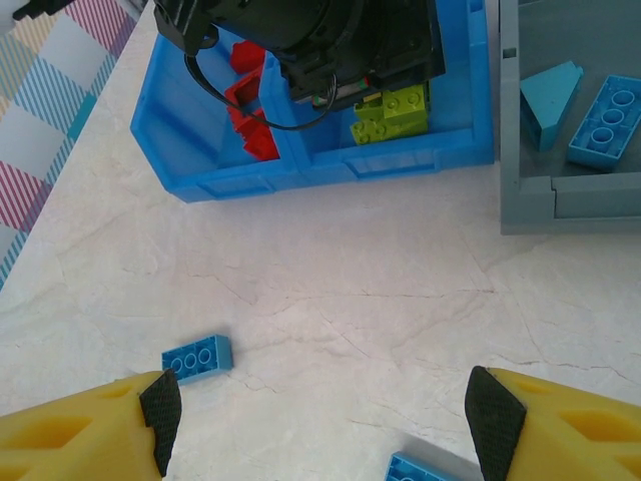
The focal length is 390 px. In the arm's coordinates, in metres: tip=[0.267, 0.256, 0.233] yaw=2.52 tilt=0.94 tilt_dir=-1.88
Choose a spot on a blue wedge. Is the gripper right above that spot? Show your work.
Blue wedge: pixel (551, 89)
Going straight down, the gripper lands at: (442, 408)
Error right in the picture: about 0.111 m
Error up in the picture: about 0.214 m
Picture right, in the arm's axes = (cos(yaw), sin(yaw)) = (cos(2.52), sin(2.52)) = (-0.813, 0.582)
Picture up, in the arm's axes = (-sin(yaw), cos(yaw)) = (-0.582, -0.813)
Move = error right * picture right + error up * picture up = 0.111 * (-0.813, 0.582) + 0.214 * (-0.582, -0.813) = (-0.215, -0.109) m
Target = tip + move = (0.267, 0.256) + (-0.215, -0.109) = (0.052, 0.147) m
Length of the move = sqrt((-0.215)^2 + (-0.109)^2) = 0.241 m
Lined up (within 0.02 m)? 0.241 >= 0.02, so no
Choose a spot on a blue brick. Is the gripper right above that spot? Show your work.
Blue brick: pixel (606, 120)
Going straight down, the gripper lands at: (442, 408)
Error right in the picture: about 0.142 m
Error up in the picture: about 0.187 m
Picture right, in the arm's axes = (cos(yaw), sin(yaw)) = (cos(2.52), sin(2.52)) = (-0.813, 0.582)
Picture up, in the arm's axes = (-sin(yaw), cos(yaw)) = (-0.582, -0.813)
Move = error right * picture right + error up * picture up = 0.142 * (-0.813, 0.582) + 0.187 * (-0.582, -0.813) = (-0.224, -0.069) m
Target = tip + move = (0.267, 0.256) + (-0.224, -0.069) = (0.043, 0.187) m
Length of the move = sqrt((-0.224)^2 + (-0.069)^2) = 0.234 m
Lined up (within 0.02 m)? 0.234 >= 0.02, so no
